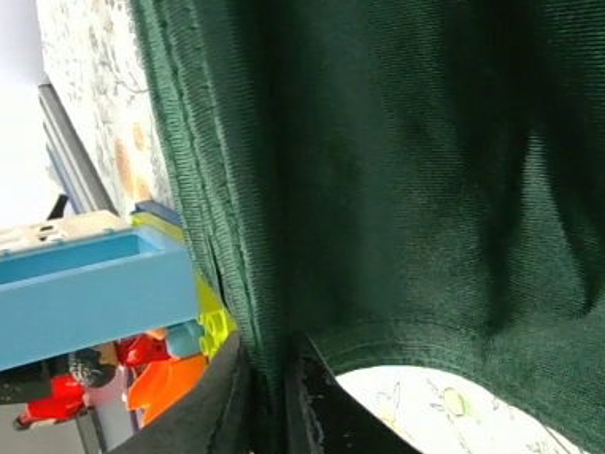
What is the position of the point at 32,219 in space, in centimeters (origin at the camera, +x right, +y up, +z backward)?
(-32.2, 0.8, -80.7)

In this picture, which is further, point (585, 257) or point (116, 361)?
point (116, 361)

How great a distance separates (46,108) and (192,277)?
47.4 cm

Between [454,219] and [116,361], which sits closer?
[454,219]

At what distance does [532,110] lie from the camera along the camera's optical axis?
135 millimetres

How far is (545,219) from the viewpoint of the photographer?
13.9cm

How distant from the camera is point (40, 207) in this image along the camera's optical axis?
0.804 m

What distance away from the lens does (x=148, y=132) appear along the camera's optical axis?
381 millimetres

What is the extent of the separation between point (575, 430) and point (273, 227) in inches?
3.06

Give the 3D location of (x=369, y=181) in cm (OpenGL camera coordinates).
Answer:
(1.4, 0.9, -14.4)

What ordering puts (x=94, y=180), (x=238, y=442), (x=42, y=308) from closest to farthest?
(x=238, y=442)
(x=42, y=308)
(x=94, y=180)

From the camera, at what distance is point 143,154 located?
0.401 metres

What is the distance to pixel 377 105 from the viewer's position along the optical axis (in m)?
0.141

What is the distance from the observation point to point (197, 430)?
0.284 ft

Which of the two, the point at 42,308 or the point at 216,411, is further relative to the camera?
the point at 42,308

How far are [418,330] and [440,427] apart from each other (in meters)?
0.044

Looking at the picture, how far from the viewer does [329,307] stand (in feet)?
0.483

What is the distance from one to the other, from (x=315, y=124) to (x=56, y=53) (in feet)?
1.664

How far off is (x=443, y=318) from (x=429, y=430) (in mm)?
53

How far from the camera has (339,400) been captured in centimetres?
9.8

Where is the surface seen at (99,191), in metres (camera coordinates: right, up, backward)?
(-0.168, 0.029, -0.563)

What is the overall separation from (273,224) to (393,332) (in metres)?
0.047

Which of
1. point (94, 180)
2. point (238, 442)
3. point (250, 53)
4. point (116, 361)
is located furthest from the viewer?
point (94, 180)
